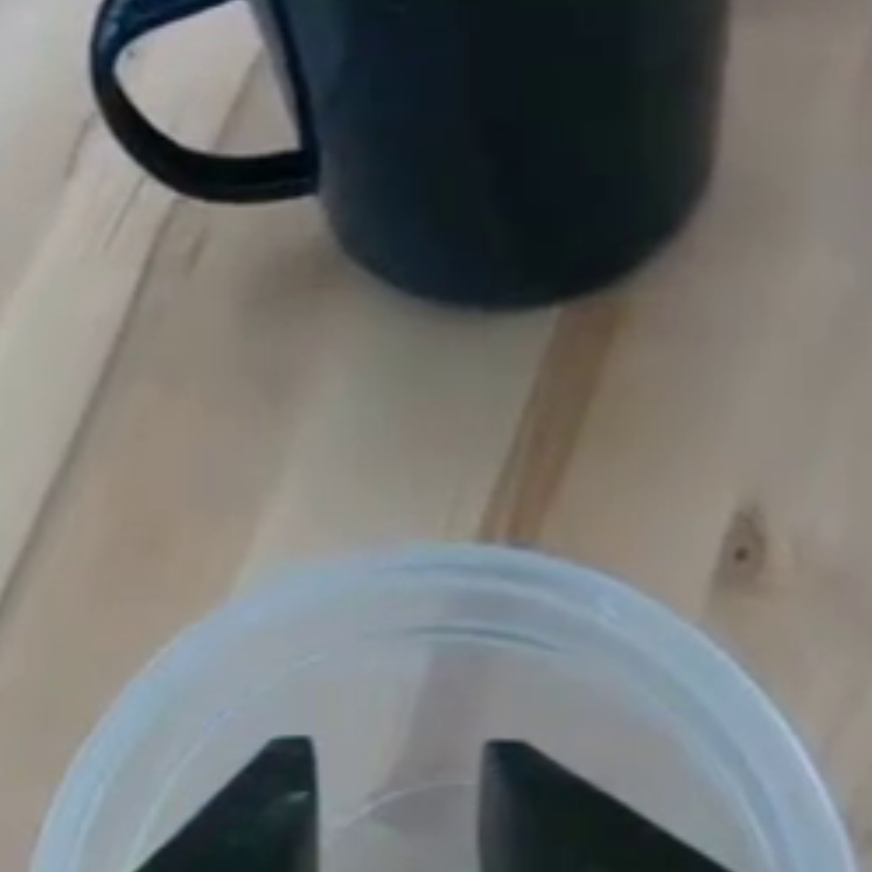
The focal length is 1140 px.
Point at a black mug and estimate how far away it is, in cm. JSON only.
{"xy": [502, 75], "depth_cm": 18.3}
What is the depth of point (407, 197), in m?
0.217
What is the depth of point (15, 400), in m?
0.266
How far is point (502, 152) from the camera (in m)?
0.199
